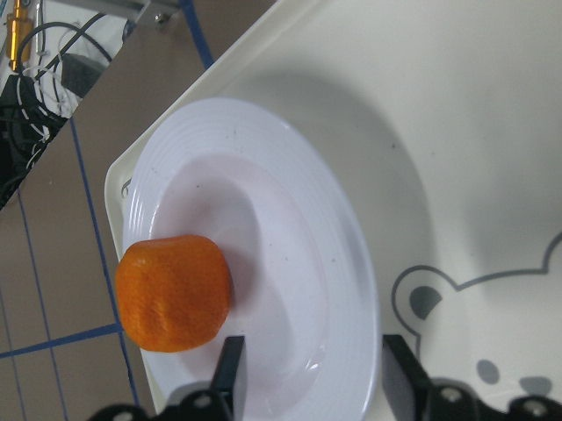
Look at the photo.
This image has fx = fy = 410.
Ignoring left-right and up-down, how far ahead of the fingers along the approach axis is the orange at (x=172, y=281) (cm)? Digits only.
7.2

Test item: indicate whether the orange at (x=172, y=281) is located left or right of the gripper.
left

